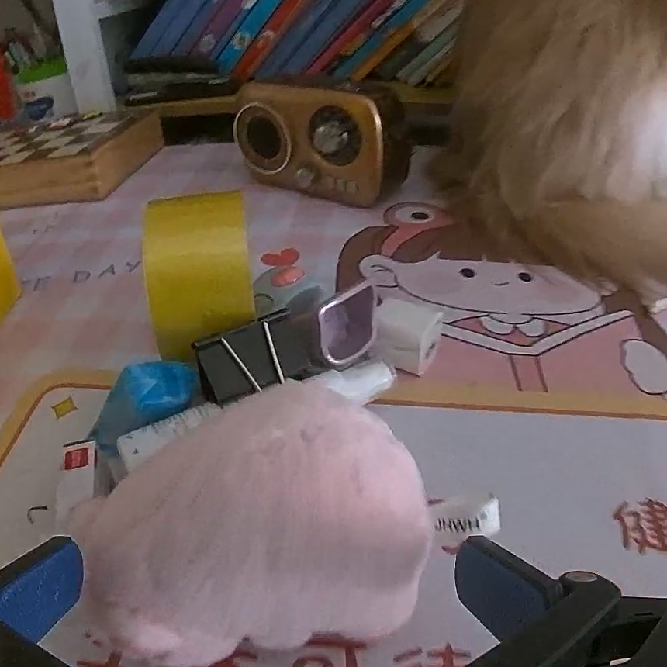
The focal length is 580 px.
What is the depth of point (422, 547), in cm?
15.1
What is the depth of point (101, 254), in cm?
39.4
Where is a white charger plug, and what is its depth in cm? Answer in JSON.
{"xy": [407, 339], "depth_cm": 25.9}
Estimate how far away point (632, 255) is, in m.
0.310
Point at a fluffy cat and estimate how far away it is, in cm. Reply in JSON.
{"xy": [630, 89], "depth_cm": 27.2}
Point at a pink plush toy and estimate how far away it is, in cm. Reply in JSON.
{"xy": [264, 524], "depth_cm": 14.1}
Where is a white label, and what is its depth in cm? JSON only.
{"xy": [466, 521], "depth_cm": 15.5}
